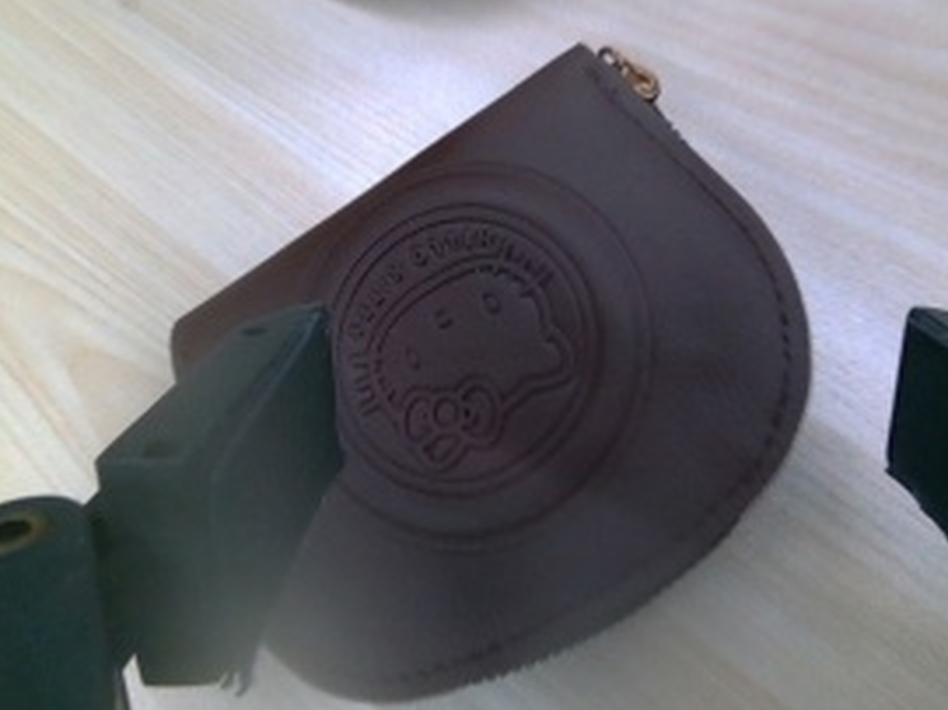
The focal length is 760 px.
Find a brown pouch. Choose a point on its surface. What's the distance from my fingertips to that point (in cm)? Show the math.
Where the fingertips would meet: at (604, 344), depth ≈ 11.2 cm
Brown pouch: at (554, 285), depth ≈ 12.5 cm
Forward = object depth - fingertip depth = 12.5 - 11.2 = 1.3 cm
Right of the fingertips ≈ -0.7 cm
Down from the fingertips ≈ -0.9 cm
Total distance = sqrt(forward^2 + right^2 + down^2) = sqrt(1.3^2 + (-0.7)^2 + (-0.9)^2) = 1.7 cm
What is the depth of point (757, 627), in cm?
13.4
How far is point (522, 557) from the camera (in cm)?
11.9
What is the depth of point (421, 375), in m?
0.128
